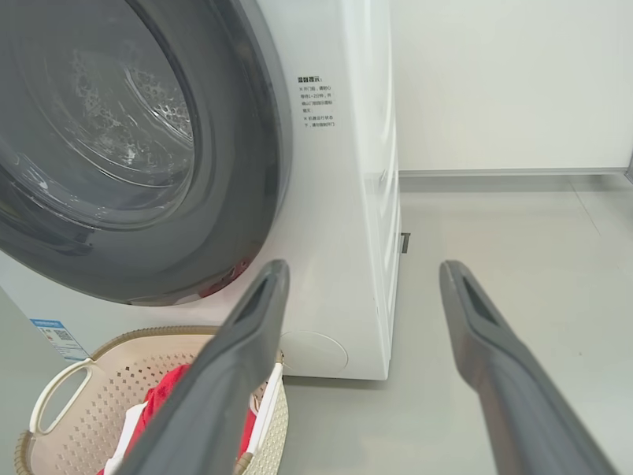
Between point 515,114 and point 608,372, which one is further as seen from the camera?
point 515,114

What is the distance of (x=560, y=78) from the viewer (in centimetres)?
83.7

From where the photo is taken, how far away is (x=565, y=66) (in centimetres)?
82.4

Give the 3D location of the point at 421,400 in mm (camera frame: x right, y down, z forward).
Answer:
(159, 249, 560)

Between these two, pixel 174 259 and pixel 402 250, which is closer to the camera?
pixel 174 259

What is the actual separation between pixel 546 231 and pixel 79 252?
2.957ft

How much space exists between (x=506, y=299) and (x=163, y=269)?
596mm

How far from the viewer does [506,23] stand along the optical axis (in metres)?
0.814

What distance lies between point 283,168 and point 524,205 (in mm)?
835

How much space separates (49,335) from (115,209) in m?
0.338

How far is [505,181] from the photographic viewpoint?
1098 millimetres

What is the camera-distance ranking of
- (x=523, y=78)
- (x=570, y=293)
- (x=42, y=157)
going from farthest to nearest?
(x=523, y=78) → (x=570, y=293) → (x=42, y=157)

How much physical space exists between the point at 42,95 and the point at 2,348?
651mm

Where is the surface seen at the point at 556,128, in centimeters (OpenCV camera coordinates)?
(56.8, -26.2, 88.8)

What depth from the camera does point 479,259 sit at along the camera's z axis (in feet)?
2.674

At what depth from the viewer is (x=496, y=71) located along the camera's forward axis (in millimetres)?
865

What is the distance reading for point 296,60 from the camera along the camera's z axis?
344 mm

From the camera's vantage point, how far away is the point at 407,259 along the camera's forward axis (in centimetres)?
86.3

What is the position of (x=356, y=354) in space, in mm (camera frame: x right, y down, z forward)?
(56, 168, 542)

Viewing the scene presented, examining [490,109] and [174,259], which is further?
[490,109]

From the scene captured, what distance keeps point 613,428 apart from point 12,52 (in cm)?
85.7

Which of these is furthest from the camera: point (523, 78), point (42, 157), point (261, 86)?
point (523, 78)

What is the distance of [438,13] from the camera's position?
33.07 inches
